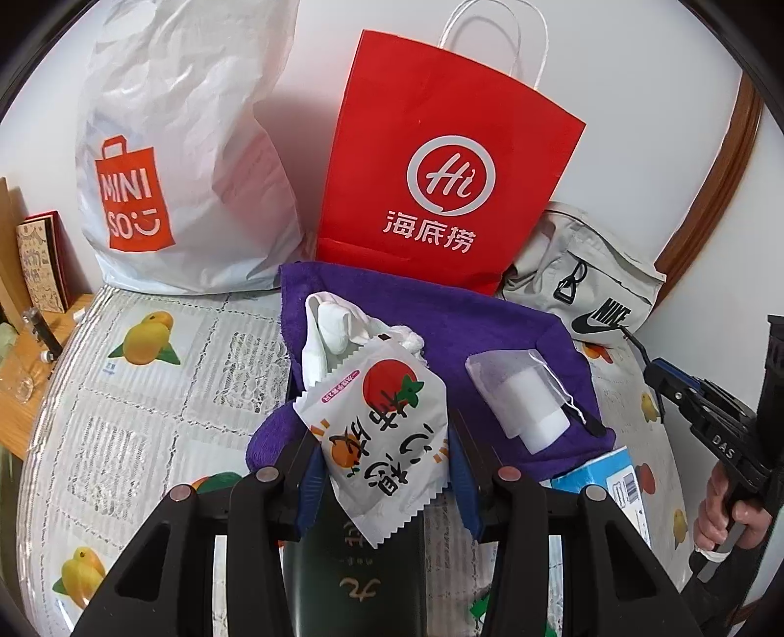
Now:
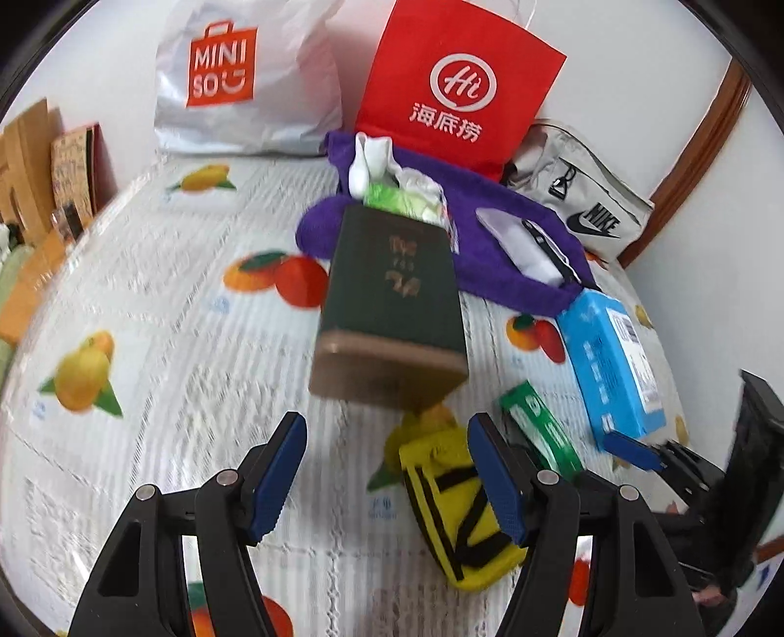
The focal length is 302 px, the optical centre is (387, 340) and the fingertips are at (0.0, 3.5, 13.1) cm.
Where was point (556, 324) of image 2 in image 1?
[550, 485]
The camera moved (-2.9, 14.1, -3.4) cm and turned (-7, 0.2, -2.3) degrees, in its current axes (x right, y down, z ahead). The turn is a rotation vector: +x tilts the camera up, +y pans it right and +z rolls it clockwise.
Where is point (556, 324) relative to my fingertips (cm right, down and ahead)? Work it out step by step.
Match in image 1: (550, 485)
Lens distortion: too large to triangulate
Depth by eye ≈ 30.0 cm
Right of the camera ≈ 19.1 cm
Down from the camera ≈ -1.8 cm
Offset = (right, down, depth) - fingertips = (19.1, -1.8, 30.0) - (0.0, 3.5, 13.1) = (19.1, -5.3, 16.9) cm
Between the fingers? no
